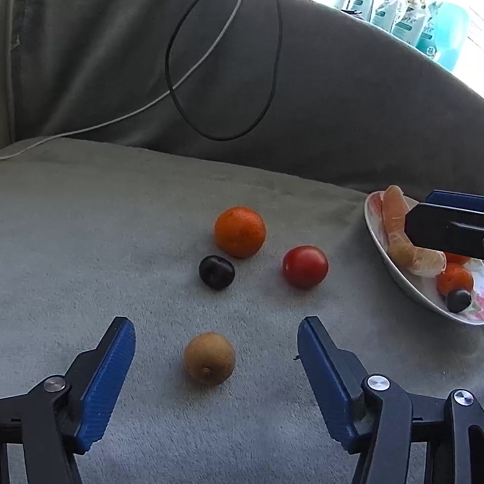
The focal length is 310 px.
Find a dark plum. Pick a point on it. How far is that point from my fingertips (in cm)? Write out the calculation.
Where the fingertips would meet: at (216, 322), depth ≈ 13.1 cm
Dark plum: at (216, 272), depth ≈ 19.5 cm
Ahead = object depth - fingertip depth = 19.5 - 13.1 = 6.4 cm
Right of the fingertips ≈ 0.0 cm
Down from the fingertips ≈ -1.5 cm
Total distance = √(ahead² + right² + down²) = √(6.4² + 0.0² + (-1.5)²) = 6.6 cm
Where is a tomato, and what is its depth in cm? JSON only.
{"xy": [305, 266], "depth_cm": 20.7}
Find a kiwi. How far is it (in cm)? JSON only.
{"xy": [209, 358], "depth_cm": 14.2}
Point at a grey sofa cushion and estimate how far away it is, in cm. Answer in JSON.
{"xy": [21, 259], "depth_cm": 17.7}
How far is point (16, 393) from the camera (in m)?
0.118
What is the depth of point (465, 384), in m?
0.171
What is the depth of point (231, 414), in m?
0.142
